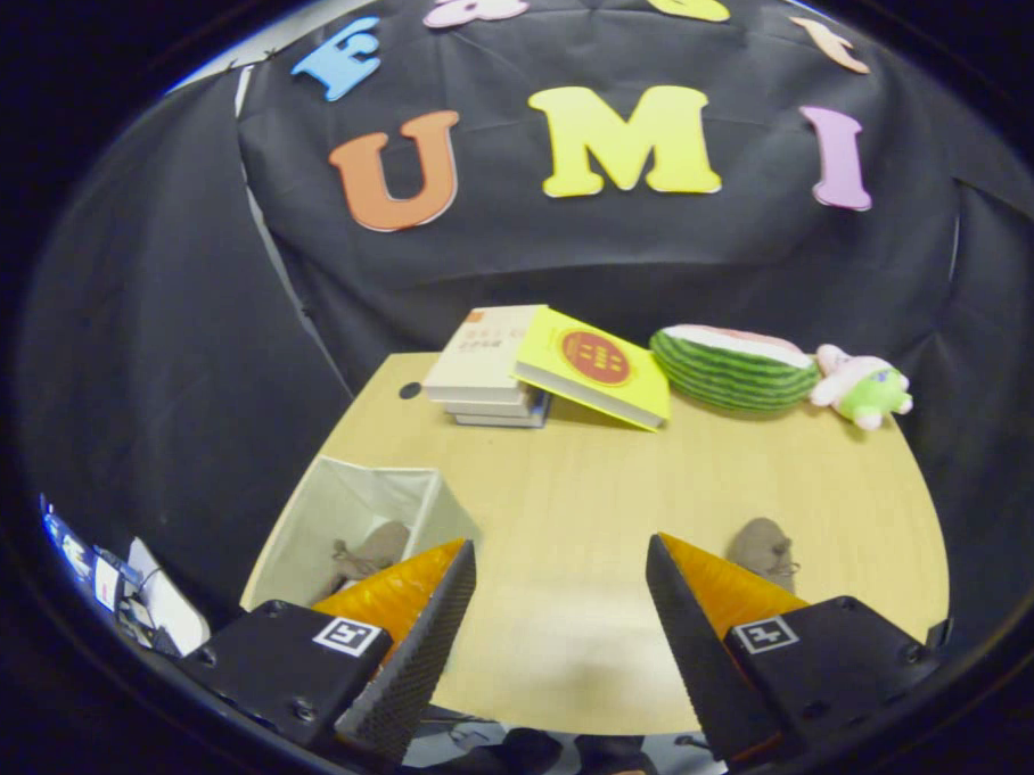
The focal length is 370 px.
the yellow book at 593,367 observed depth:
23.1 in
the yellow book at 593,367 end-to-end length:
10.4 in
